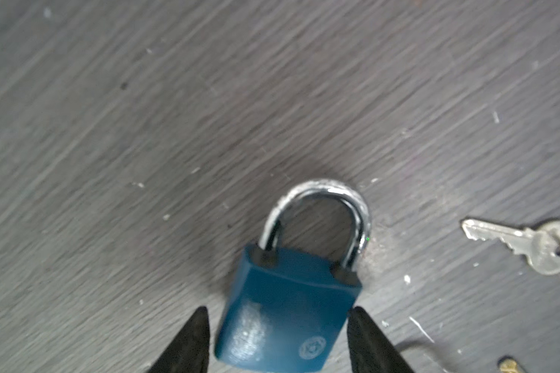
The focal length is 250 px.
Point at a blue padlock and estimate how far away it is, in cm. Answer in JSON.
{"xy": [295, 292], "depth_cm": 8.4}
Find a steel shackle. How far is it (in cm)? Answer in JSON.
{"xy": [323, 186], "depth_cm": 9.0}
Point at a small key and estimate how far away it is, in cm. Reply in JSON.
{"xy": [547, 246], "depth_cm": 9.4}
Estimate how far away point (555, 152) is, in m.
0.087
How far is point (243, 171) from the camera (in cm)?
9.2
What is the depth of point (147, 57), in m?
0.084
